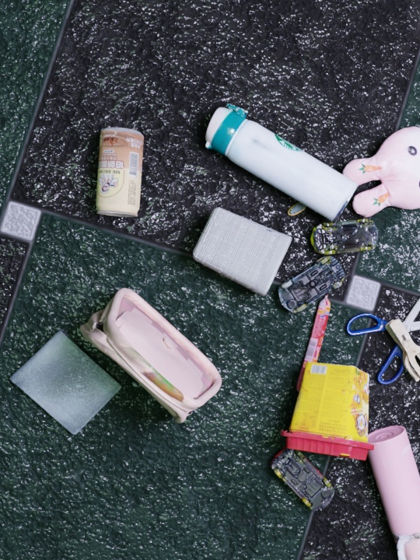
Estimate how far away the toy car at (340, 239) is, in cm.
105.7
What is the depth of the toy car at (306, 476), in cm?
105.0
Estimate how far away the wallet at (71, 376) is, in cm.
99.4
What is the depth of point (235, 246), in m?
0.956
